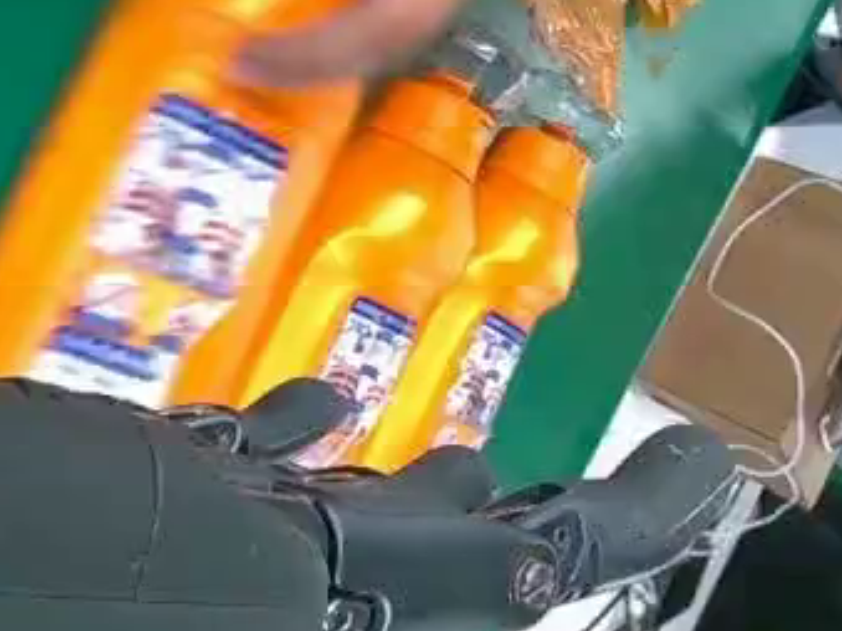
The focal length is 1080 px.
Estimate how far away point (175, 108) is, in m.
0.326
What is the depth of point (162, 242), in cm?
32.8
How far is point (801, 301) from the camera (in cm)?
81.8
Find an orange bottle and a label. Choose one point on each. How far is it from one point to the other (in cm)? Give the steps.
Orange bottle: pixel (381, 254), depth ≈ 41.7 cm
Label: pixel (190, 204), depth ≈ 33.1 cm
Gap in the image plane ≈ 5.4 cm
Depth gap = 41.7 - 33.1 = 8.6 cm
Straight-line distance = √(gap in the image plane² + depth gap²) = √(5.4² + 8.6²) = 10.2 cm
